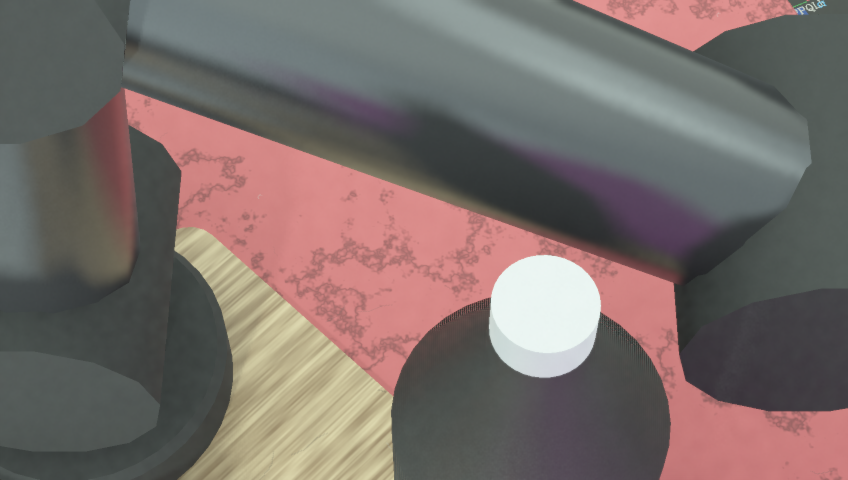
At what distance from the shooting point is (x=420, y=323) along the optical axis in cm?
79.5

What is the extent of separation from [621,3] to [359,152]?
1.340 feet

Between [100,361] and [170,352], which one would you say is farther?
[170,352]

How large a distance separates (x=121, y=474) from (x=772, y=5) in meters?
0.427

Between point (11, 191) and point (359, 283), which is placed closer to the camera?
point (11, 191)

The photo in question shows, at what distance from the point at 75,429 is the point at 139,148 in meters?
0.120

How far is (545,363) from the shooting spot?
1.472 feet

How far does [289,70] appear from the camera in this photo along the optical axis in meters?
0.486

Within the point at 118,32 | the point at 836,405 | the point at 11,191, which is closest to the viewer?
the point at 118,32

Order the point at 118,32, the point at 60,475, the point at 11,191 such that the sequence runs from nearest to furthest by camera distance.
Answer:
the point at 118,32
the point at 11,191
the point at 60,475

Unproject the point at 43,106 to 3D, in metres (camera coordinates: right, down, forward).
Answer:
(-0.110, -0.039, 0.476)

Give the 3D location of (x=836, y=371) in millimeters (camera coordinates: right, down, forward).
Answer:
(148, 47, 589)

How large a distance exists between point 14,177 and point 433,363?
15.5 cm

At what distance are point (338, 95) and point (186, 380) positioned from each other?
28.2cm

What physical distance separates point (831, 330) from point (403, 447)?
15.7 centimetres

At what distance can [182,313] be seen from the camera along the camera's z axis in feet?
2.486

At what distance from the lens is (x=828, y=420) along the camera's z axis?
0.770 m

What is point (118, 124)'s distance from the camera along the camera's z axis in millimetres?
571

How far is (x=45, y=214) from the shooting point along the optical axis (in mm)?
569

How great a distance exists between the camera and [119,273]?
25.31 inches

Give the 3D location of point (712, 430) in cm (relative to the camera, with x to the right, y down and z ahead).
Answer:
(13.4, 8.9, 76.7)

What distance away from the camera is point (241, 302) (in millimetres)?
800

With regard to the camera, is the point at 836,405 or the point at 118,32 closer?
the point at 118,32
